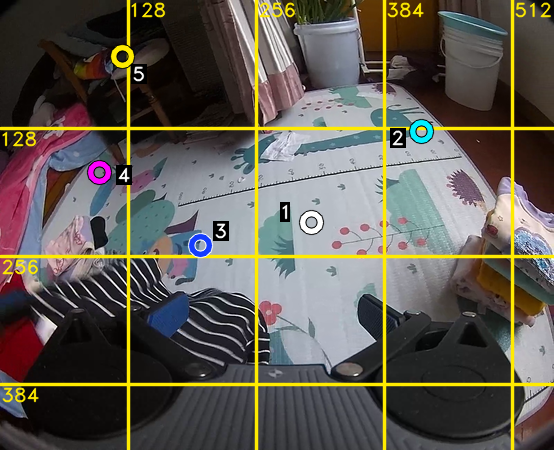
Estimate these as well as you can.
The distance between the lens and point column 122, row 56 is 811 millimetres.
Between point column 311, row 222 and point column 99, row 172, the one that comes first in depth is point column 311, row 222.
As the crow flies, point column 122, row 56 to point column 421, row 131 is 1303 millimetres.
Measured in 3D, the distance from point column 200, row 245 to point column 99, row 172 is 857 millimetres.
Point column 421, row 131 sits 780 millimetres from the camera.
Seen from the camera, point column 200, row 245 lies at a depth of 702 millimetres.
